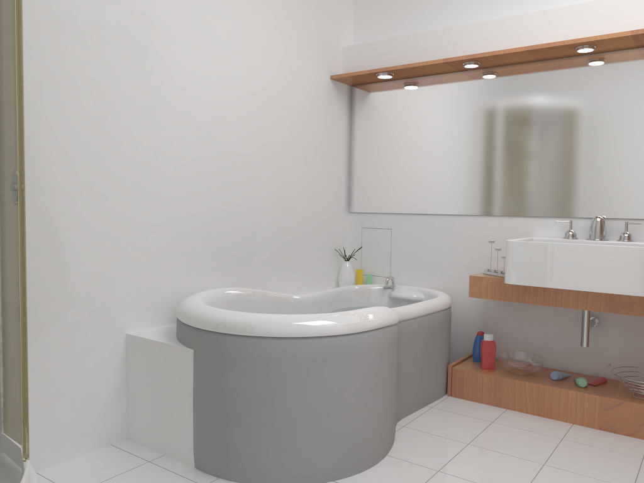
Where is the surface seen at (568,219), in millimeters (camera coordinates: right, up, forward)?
(1387, 122, 3133)

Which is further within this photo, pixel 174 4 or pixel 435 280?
pixel 435 280

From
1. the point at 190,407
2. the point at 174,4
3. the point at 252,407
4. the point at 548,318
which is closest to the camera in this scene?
the point at 252,407

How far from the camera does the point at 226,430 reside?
2173 mm

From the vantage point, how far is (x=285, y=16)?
331 cm

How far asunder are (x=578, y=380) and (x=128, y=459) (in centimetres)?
222

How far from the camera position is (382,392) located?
235cm

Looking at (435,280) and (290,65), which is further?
(435,280)

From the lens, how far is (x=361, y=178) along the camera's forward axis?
12.8ft

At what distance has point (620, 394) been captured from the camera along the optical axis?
2786 millimetres

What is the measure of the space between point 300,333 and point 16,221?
103 centimetres

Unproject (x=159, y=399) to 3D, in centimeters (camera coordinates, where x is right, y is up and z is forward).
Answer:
(-70, -68, 240)

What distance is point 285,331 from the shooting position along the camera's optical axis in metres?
2.11

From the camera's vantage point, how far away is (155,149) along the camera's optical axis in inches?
102

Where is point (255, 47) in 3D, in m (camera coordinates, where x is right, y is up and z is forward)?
(-0.37, 1.08, 3.12)

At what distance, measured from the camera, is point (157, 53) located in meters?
2.59

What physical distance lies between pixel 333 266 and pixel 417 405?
1202 millimetres

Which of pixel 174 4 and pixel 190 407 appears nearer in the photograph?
pixel 190 407

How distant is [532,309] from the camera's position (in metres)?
3.27

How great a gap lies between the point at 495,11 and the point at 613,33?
0.80 meters

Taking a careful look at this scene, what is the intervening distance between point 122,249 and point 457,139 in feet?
6.93

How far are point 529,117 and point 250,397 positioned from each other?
2257mm

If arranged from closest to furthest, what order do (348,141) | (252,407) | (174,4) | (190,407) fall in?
(252,407) → (190,407) → (174,4) → (348,141)
